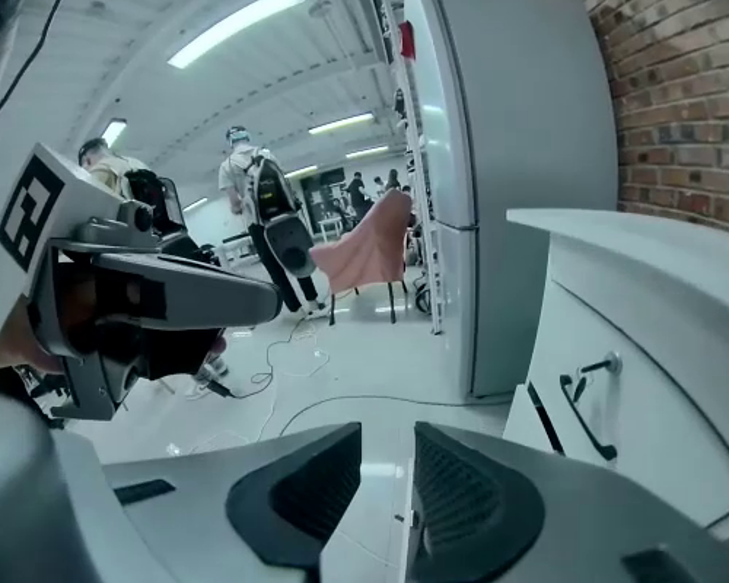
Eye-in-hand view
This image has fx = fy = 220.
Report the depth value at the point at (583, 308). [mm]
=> 170 mm
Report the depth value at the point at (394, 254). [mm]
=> 1473 mm
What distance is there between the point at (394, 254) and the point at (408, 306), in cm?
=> 48.2 cm
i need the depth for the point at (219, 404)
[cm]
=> 104.9 cm
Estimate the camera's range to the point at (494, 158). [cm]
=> 45.7 cm
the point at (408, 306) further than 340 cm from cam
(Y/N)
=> N
